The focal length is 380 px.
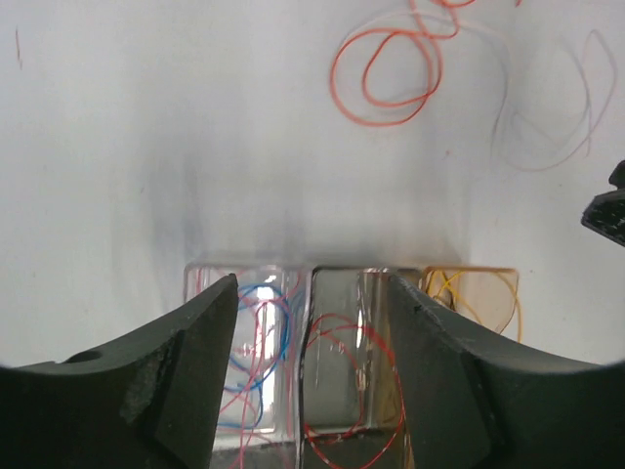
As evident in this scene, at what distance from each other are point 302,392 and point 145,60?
0.918 ft

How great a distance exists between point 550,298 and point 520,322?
0.040 metres

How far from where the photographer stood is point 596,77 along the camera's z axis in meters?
0.358

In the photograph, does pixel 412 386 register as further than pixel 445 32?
No

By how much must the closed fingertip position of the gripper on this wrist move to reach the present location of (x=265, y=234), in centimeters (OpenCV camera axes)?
(-3.6, -1.9, 15.0)

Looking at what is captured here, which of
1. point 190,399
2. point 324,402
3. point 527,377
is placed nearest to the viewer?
point 527,377

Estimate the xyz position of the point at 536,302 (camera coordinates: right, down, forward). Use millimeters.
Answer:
(215, 64, 364)

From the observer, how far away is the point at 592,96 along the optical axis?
0.358m

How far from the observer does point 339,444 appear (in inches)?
12.71

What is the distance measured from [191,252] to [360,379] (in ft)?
0.577

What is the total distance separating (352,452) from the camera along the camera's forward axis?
32.4 cm

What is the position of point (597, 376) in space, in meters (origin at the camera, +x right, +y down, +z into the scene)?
(0.032, 0.016, 0.042)

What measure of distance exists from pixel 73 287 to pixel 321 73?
0.245 metres

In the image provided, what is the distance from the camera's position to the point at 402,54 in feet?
1.027

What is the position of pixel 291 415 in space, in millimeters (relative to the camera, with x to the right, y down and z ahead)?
(-19, 149, 315)

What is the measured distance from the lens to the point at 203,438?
107mm

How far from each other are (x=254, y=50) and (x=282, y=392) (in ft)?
0.888

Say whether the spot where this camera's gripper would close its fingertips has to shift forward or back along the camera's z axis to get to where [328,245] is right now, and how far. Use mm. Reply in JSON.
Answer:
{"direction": "forward", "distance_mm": 162}

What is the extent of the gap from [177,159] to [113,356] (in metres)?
0.232

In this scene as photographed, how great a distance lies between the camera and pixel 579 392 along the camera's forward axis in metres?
0.045

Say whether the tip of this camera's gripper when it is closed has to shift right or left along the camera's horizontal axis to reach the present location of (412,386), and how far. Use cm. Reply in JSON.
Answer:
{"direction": "right", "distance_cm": 3.2}

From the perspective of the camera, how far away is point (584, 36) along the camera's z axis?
351 mm

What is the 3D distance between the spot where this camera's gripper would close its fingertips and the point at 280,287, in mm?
159

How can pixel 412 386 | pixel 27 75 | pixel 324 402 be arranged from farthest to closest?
pixel 324 402, pixel 27 75, pixel 412 386

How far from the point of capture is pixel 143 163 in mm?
276

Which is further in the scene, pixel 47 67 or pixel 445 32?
pixel 445 32

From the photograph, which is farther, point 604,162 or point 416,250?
point 604,162
